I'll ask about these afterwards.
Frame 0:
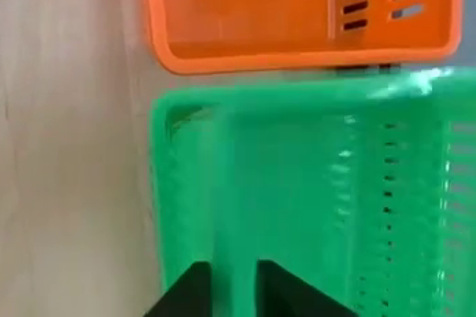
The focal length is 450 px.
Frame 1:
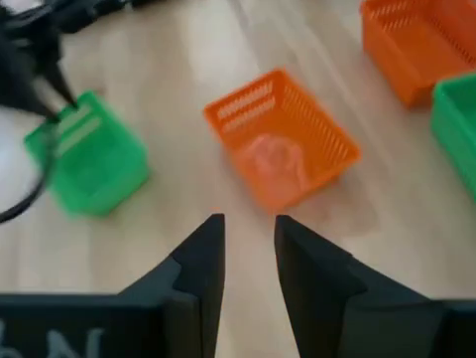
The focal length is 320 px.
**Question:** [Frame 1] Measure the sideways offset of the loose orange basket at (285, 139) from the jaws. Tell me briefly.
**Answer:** 72 millimetres to the right.

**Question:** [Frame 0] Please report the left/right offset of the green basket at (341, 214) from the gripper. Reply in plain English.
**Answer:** 53 millimetres to the right to line up with the green basket at (341, 214).

